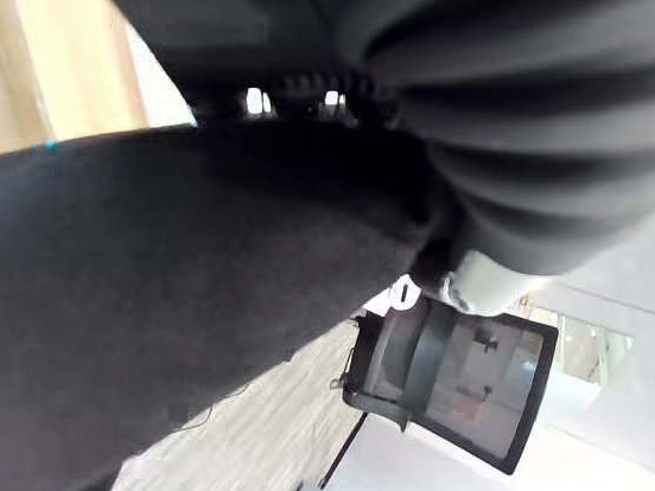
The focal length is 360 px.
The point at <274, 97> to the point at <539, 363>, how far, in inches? Close to 39.3 inches.
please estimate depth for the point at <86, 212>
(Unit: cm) The depth is 7.0 centimeters.
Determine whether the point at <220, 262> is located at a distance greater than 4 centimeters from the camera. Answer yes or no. Yes
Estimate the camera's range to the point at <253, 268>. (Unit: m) 0.078 meters from the camera.
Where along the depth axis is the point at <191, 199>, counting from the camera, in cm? 7.7 centimeters, roughly.
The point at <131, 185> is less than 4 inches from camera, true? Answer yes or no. Yes
